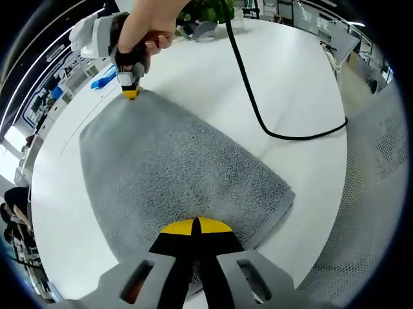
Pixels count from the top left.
When the white table at (x=304, y=77) and the spot at (x=248, y=138) are compared by camera distance, the farther is the white table at (x=304, y=77).
Along the camera's viewing axis, the spot at (x=128, y=156) is 16.3 centimeters out.
The direct distance between the spot at (x=248, y=138) and the white table at (x=304, y=77) works out to 23.1 centimeters.
The range from the camera to the grey towel at (x=174, y=166) is 14.2 centimeters.
